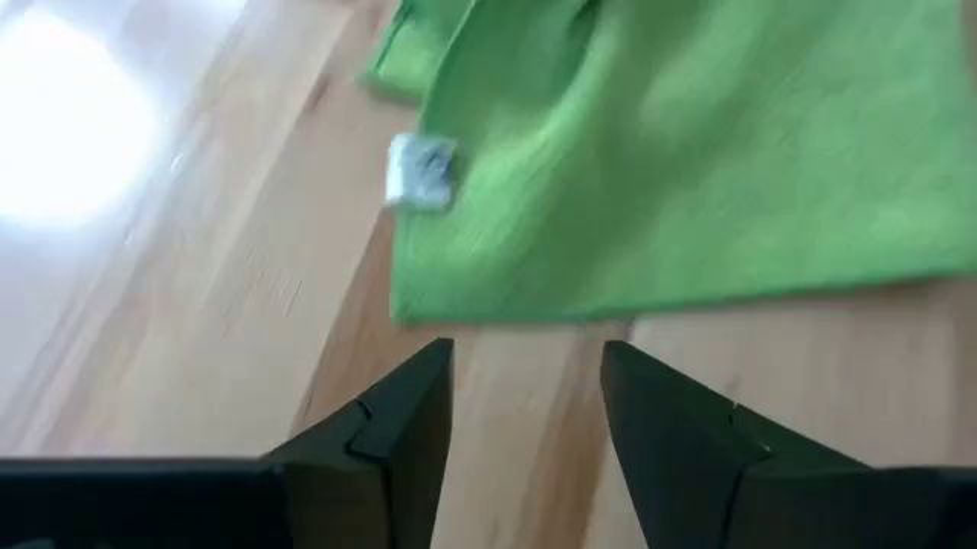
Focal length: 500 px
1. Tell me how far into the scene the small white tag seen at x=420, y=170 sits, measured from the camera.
Relative to the camera, the small white tag seen at x=420, y=170 sits at a depth of 158 mm.
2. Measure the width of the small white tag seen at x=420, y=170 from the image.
The small white tag seen at x=420, y=170 has a width of 22 mm.
